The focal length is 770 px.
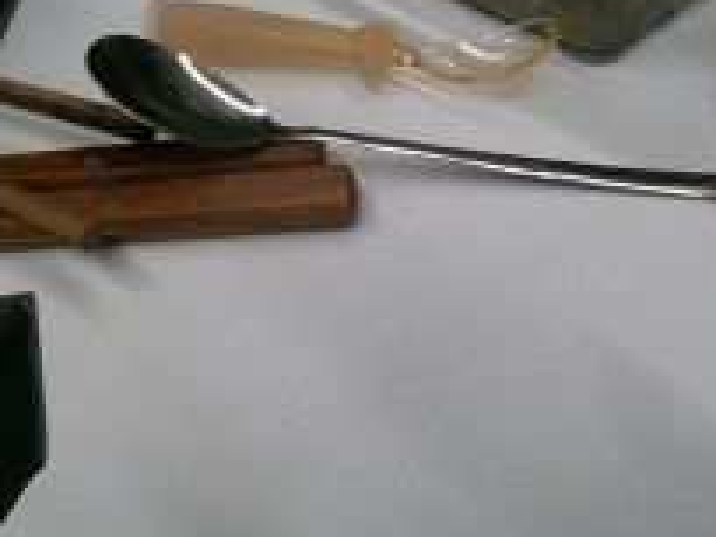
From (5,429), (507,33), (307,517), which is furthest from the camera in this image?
(507,33)

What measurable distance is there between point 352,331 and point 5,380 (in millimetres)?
97

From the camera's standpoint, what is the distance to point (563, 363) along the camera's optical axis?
0.164 metres

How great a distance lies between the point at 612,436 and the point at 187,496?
0.274ft

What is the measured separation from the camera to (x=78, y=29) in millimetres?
267

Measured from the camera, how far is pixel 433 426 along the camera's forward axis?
15.5cm

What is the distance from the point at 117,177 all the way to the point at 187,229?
0.083 feet

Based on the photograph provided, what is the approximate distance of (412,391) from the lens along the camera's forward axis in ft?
0.529

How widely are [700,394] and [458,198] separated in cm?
7.4

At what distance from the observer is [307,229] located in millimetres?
194

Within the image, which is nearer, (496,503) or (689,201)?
(496,503)

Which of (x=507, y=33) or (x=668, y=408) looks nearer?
(x=668, y=408)

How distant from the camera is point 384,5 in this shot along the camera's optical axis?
0.264 m

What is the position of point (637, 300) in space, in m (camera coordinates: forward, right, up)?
(0.174, 0.062, -0.007)

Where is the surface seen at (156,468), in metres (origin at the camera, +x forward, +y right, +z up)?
(0.152, -0.041, -0.040)

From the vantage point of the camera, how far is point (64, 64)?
9.94 inches

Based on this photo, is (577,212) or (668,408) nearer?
(668,408)

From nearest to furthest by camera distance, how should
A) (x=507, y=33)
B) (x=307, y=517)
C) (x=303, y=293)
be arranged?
(x=307, y=517) < (x=303, y=293) < (x=507, y=33)

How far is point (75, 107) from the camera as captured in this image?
216mm

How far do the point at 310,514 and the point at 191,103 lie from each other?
10.6 centimetres

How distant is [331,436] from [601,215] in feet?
0.291

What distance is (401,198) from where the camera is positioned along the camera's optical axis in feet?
0.656

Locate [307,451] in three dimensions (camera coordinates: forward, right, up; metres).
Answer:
(0.153, -0.010, -0.037)
